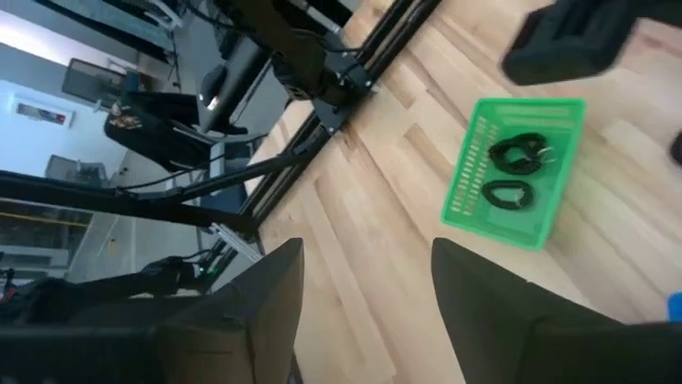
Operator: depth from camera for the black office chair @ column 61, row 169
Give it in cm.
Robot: about 501 cm
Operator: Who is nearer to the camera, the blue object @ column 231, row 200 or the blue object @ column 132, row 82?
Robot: the blue object @ column 231, row 200
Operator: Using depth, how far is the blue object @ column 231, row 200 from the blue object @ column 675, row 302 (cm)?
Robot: about 76 cm
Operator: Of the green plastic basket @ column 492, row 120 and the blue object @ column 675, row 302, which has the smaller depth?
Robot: the blue object
